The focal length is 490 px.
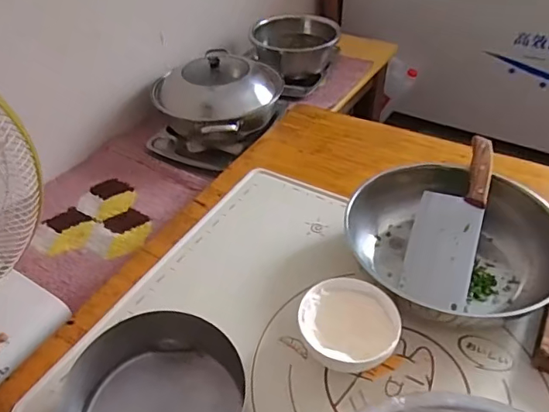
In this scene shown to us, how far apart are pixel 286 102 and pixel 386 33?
31.83 inches

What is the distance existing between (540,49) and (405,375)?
1426mm

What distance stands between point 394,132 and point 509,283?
426 mm

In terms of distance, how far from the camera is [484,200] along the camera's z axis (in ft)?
2.556

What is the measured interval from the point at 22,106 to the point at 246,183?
523 mm

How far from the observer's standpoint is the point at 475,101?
6.038 feet

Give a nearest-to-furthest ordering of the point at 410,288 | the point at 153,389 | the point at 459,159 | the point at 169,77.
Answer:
the point at 153,389 → the point at 410,288 → the point at 459,159 → the point at 169,77

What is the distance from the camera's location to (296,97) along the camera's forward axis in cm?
132.3

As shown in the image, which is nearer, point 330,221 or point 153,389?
point 153,389

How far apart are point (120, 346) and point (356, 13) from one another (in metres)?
1.655

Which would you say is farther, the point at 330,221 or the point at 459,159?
the point at 459,159

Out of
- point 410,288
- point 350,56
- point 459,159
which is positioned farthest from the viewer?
point 350,56

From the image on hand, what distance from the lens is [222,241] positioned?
0.839 meters

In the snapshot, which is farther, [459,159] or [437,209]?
[459,159]

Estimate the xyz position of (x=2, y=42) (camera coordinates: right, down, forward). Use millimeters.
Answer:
(-552, -331, 959)

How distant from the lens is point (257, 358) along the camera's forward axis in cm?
66.8

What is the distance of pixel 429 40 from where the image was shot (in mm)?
1842

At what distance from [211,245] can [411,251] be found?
32.5 centimetres

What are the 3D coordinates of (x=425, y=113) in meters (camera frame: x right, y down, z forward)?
(0.586, -0.361, 1.951)

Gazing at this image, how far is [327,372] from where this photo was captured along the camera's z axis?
0.652 m

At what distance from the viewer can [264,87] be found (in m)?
1.150

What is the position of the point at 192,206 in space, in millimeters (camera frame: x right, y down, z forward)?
(-151, 1, 892)

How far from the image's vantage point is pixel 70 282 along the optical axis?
0.855 meters
